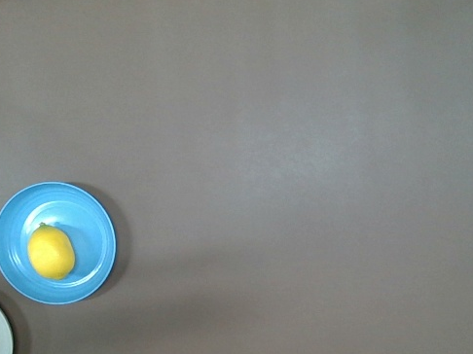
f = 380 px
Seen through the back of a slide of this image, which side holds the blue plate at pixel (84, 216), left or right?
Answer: Right.
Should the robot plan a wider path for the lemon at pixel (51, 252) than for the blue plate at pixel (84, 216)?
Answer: No.
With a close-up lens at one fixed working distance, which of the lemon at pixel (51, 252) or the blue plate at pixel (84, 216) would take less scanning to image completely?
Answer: The lemon.
